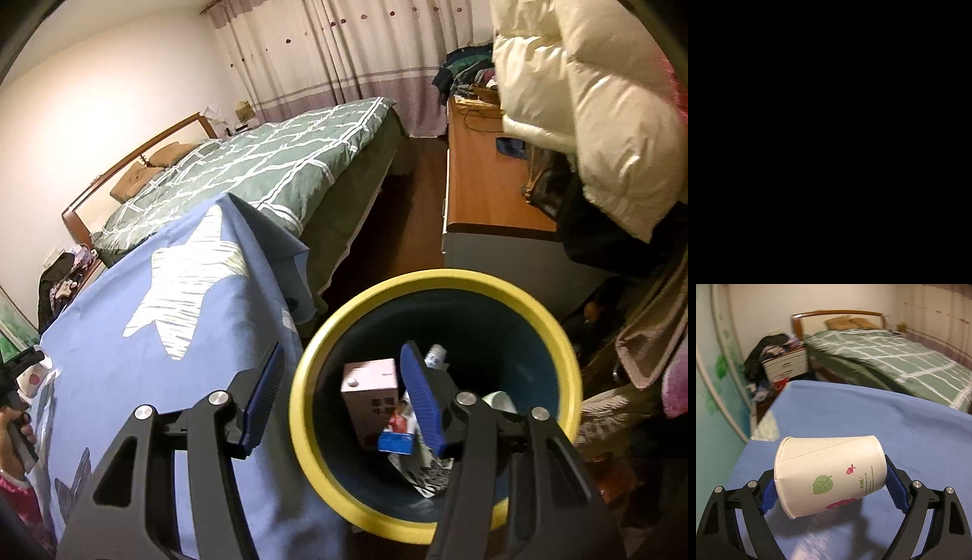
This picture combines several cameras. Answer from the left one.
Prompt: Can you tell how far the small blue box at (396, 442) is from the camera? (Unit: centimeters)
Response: 17.4 cm

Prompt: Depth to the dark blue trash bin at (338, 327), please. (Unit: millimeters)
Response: 237 mm

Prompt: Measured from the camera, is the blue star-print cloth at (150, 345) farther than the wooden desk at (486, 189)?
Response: no

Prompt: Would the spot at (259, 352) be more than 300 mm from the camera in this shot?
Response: no

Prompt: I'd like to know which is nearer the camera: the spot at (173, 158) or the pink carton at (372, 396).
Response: the pink carton at (372, 396)

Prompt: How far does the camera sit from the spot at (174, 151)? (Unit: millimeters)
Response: 1965 mm

